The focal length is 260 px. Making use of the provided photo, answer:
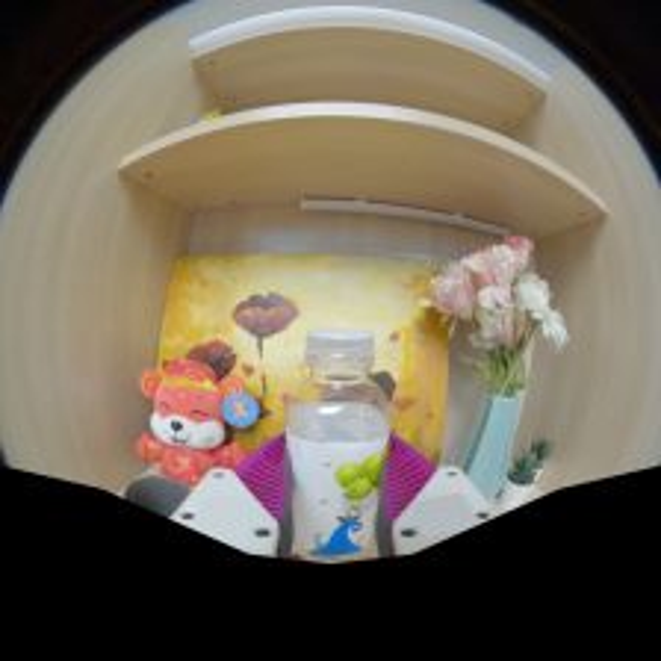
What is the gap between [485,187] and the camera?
0.910 feet

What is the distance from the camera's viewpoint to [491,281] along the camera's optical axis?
25.4 cm

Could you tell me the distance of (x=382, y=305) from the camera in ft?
1.284

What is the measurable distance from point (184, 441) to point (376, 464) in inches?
10.73

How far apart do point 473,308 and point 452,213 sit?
0.691 ft

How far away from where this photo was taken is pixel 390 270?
401mm

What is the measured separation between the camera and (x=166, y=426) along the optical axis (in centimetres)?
26.3

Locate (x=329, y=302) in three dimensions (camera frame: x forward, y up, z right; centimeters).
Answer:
(39.6, 4.2, -0.3)

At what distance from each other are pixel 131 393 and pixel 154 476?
18.5 centimetres

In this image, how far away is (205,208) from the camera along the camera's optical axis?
1.421 ft

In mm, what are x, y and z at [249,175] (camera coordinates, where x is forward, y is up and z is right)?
(321, 230, -122)

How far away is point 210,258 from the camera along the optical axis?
0.422 m

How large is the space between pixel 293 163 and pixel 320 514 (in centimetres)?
37.3

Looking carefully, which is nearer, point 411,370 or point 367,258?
point 411,370

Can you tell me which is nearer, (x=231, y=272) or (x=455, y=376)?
(x=231, y=272)

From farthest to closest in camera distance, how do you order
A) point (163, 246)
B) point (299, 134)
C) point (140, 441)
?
point (163, 246) → point (140, 441) → point (299, 134)

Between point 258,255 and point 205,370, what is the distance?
21.1cm

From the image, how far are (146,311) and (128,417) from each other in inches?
7.40

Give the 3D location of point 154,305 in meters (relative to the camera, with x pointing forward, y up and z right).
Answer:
(0.385, 0.044, -0.318)

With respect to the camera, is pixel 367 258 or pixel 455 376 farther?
pixel 455 376

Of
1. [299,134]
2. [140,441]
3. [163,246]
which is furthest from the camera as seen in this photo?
[163,246]

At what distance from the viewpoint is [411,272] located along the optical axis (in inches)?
15.69

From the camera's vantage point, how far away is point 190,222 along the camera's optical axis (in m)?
0.453
